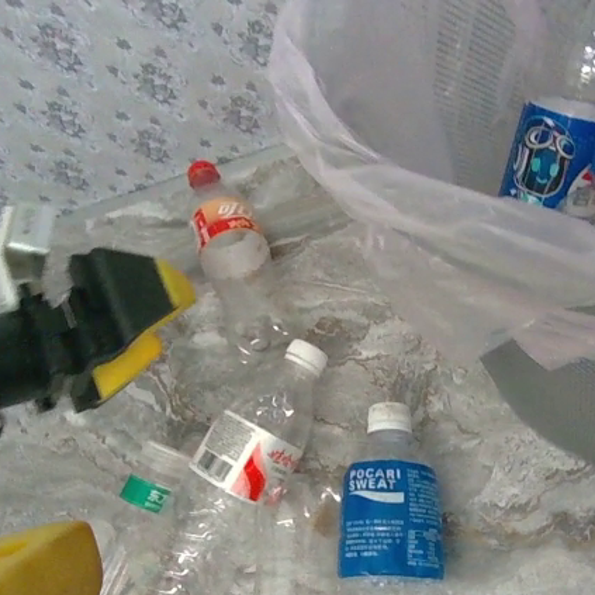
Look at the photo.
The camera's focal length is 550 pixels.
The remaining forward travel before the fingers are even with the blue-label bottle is 18.1 centimetres.
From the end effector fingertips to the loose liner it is 7.5 centimetres.
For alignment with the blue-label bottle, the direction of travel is right.
